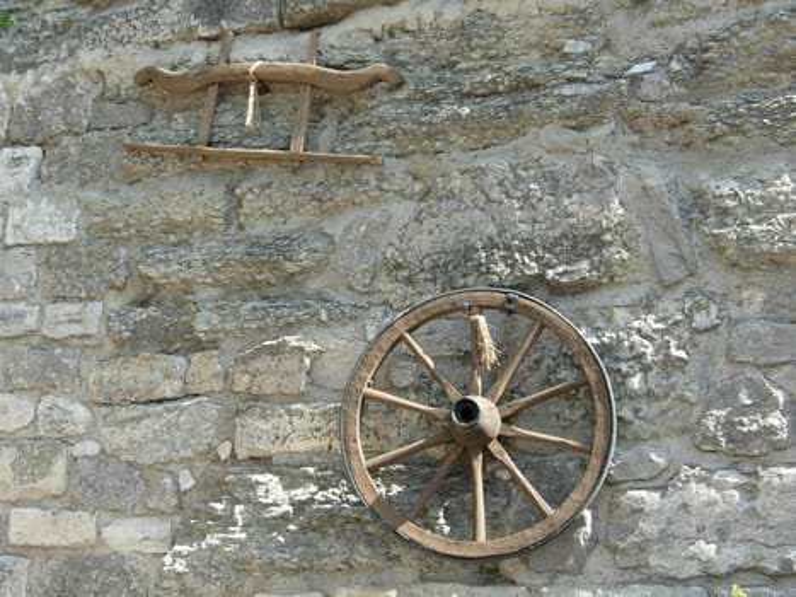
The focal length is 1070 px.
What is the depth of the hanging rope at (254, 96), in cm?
321.9
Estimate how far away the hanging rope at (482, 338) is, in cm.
275.8
